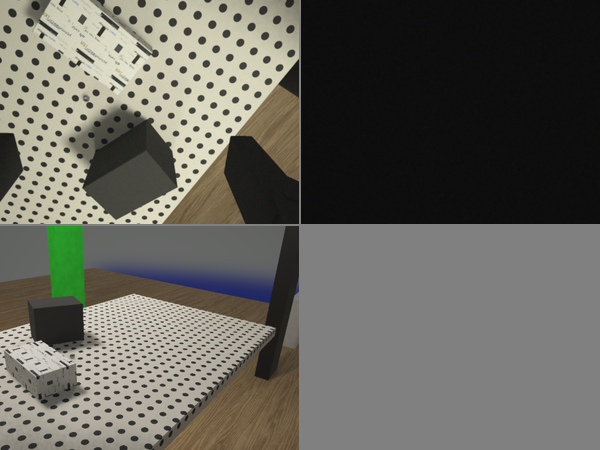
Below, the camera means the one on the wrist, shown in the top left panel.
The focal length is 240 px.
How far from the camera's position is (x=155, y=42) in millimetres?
361

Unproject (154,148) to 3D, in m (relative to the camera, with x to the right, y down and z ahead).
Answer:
(0.008, 0.055, 0.362)

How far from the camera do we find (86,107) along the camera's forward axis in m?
0.41

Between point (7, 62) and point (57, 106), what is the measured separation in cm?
10.0

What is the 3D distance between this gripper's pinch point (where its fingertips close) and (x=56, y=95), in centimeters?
33.5

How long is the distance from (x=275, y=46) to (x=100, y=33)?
255 mm

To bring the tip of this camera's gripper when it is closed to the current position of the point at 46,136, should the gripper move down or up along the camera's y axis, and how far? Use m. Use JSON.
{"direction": "down", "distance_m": 0.027}

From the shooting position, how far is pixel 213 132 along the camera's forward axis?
42.4 centimetres

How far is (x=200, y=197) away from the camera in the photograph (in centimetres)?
171.8

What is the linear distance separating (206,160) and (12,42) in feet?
1.23

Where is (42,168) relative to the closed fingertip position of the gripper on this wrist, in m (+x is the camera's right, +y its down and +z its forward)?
(-0.191, 0.089, 0.362)

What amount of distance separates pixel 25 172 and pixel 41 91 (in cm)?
17.5

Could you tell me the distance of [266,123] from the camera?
1471 millimetres

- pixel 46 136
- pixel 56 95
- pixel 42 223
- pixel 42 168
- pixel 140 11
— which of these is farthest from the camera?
pixel 42 223

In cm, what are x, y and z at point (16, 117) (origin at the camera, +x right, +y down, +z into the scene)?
(-22.5, 0.8, 41.3)

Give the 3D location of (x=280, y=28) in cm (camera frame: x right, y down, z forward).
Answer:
(18.9, -12.1, 35.2)

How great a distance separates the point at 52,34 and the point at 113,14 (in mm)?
88

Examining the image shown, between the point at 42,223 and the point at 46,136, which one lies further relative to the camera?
the point at 42,223

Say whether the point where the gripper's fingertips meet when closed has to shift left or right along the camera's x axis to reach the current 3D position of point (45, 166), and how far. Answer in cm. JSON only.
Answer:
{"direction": "left", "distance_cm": 18.4}

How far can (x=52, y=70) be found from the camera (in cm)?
37.9

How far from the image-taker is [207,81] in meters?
0.39

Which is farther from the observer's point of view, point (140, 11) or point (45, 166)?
point (45, 166)

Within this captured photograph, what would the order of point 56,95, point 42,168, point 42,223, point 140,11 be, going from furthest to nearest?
point 42,223 > point 42,168 > point 56,95 > point 140,11

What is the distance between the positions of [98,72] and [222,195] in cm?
162.8

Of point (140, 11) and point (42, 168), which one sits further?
point (42, 168)

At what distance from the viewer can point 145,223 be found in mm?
516

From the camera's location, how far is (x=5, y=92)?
39.4 centimetres
